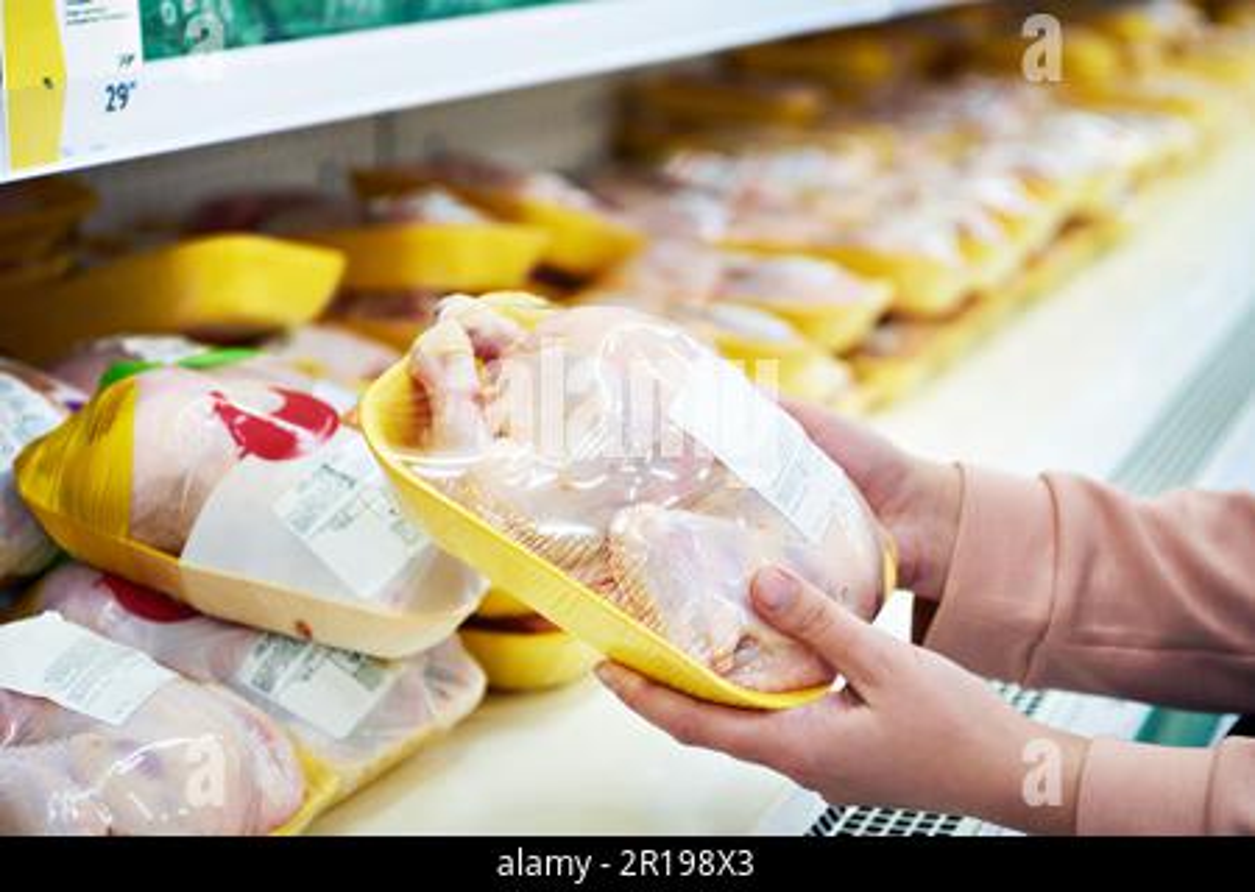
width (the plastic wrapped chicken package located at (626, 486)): 5.4 inches
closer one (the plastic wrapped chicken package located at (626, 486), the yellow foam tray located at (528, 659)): the plastic wrapped chicken package
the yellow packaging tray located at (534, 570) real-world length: 9.1 inches
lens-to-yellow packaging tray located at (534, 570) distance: 43.6 inches
